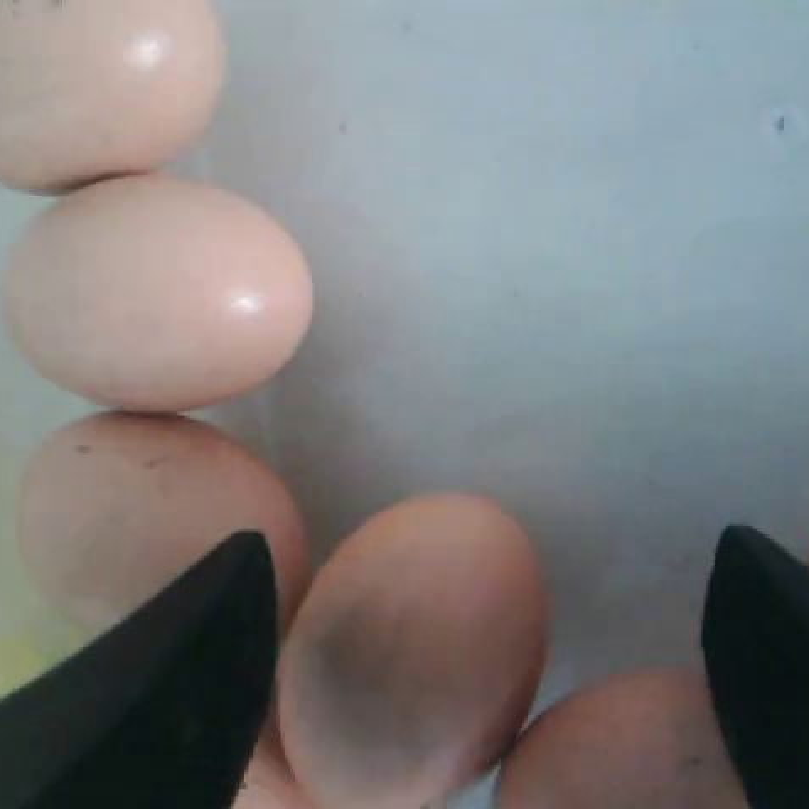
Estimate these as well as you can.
to reach the shadowed brown egg at (632, 742) do the jaws go right? True or false?
=> True.
Using the camera on my hand, how far up or down is the shadowed brown egg at (632, 742) from where I point, in millimetres? Leave out the unit. Use signs: + is down.
=> +10
